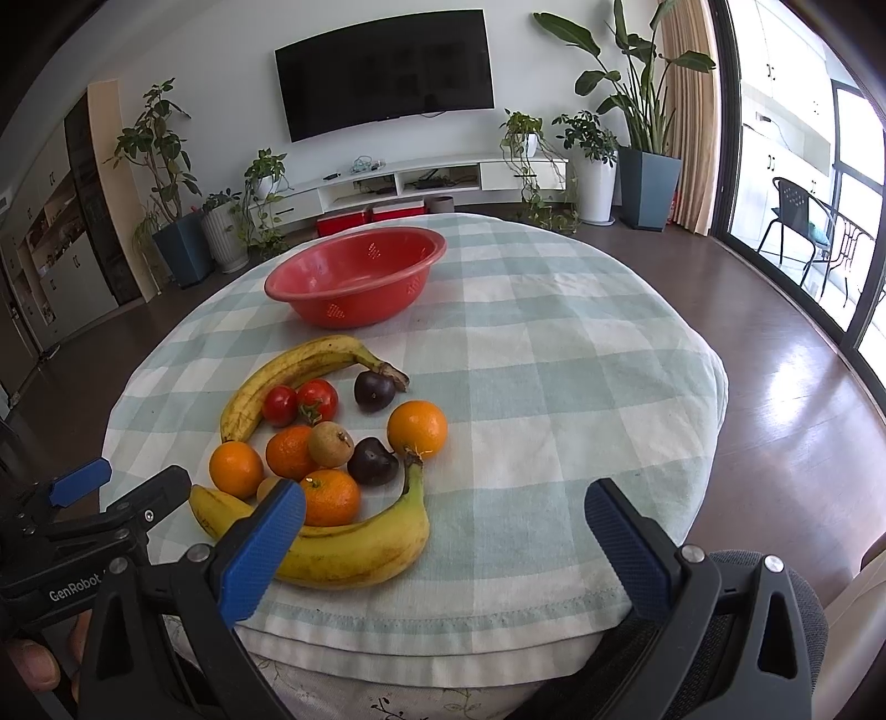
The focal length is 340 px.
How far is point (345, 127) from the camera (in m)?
1.659
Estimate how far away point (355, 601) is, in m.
0.142
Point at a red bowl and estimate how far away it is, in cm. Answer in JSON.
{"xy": [389, 261], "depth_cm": 40.0}
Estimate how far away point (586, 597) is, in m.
0.125
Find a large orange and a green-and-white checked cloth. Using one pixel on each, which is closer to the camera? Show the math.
Large orange: at (416, 426), depth ≈ 19.3 cm
Green-and-white checked cloth: at (564, 376), depth ≈ 24.7 cm
Comparison: 19.3 < 24.7
Closer: large orange
